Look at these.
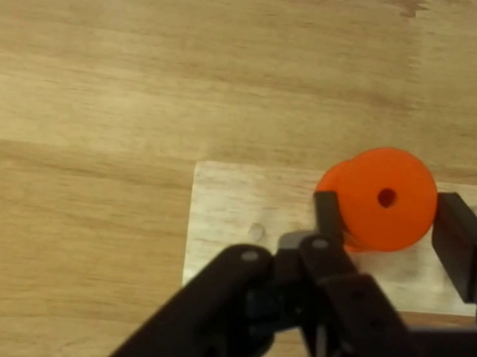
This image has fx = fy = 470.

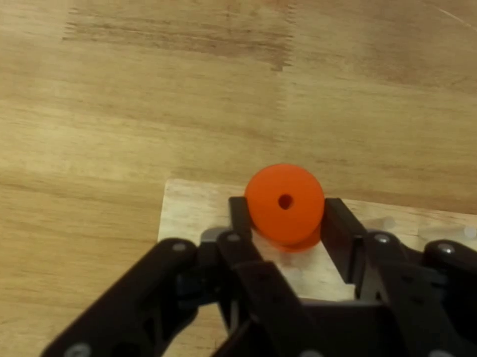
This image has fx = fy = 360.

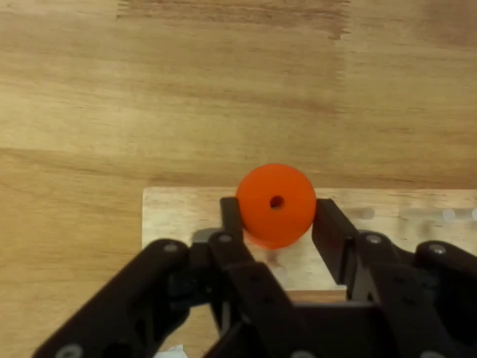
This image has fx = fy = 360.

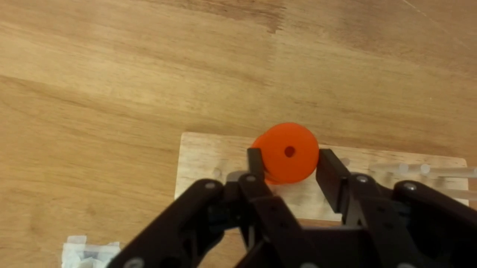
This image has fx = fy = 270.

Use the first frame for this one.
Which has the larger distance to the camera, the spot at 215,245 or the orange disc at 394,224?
The spot at 215,245.
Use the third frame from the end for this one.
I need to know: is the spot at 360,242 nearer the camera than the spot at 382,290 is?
No.
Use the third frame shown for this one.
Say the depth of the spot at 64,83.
19.6 cm.
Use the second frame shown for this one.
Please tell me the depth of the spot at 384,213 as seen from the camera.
21.3 cm.
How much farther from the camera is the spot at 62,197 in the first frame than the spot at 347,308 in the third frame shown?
10.9 cm.
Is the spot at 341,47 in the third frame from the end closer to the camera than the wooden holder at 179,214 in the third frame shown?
No.
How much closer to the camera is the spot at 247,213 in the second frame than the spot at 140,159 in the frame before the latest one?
5.2 cm.
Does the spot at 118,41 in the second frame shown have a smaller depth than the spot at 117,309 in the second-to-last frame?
No.
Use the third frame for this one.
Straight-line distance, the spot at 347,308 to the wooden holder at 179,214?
11.8 cm.
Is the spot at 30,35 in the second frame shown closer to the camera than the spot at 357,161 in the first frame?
No.
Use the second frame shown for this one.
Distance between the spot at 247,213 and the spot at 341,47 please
14.0 cm.
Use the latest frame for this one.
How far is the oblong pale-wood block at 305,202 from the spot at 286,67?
10.6 cm.
